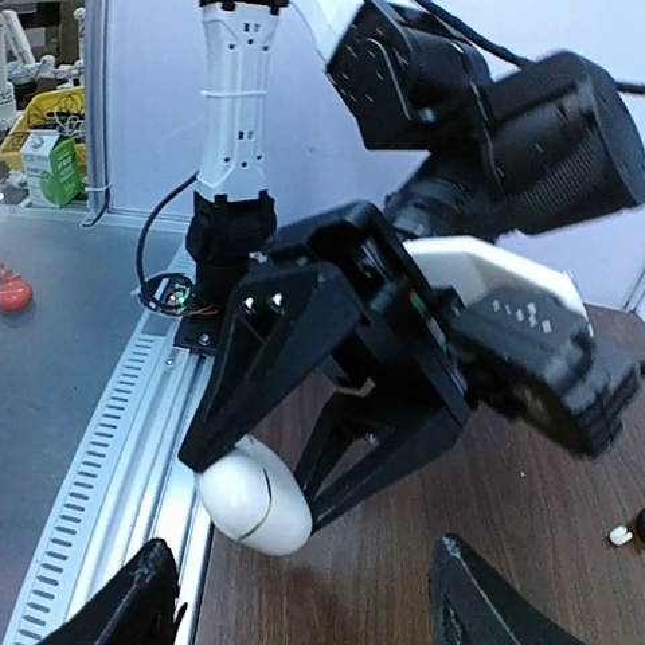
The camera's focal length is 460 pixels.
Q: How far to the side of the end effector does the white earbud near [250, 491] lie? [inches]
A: I'd say 0.6 in to the left.
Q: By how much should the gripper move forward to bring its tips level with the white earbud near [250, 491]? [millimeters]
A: The white earbud near [250, 491]: 36 mm.
